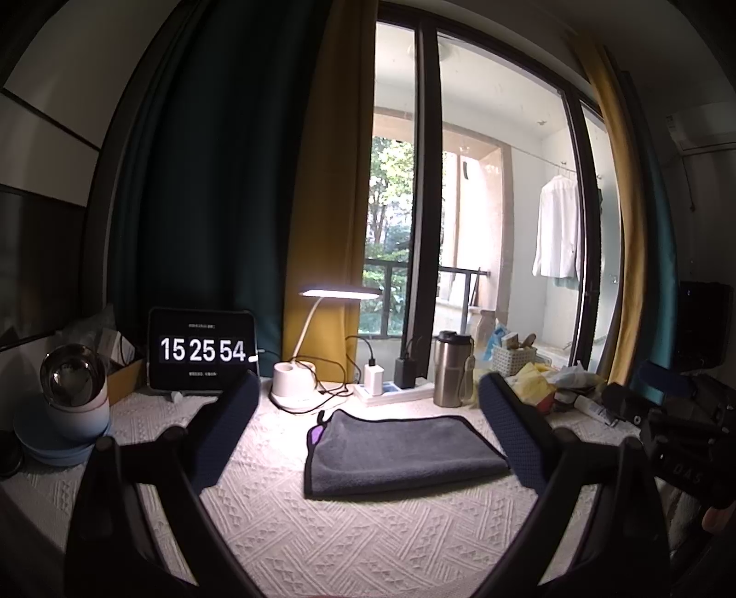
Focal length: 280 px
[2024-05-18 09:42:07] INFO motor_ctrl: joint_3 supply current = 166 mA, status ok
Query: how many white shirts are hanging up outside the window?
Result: just one
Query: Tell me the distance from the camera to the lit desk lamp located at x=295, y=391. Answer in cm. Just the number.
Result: 55.5
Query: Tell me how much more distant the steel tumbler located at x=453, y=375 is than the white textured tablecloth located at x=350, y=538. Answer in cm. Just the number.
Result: 34.6
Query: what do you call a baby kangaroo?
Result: a joey
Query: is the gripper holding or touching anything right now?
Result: no, its jaws are open and it's not holding anything.
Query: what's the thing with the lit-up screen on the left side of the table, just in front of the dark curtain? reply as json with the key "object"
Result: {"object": "tablet showing a clock"}
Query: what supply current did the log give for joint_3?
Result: 166 mA
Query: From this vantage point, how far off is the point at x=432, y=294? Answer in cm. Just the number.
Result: 78.7
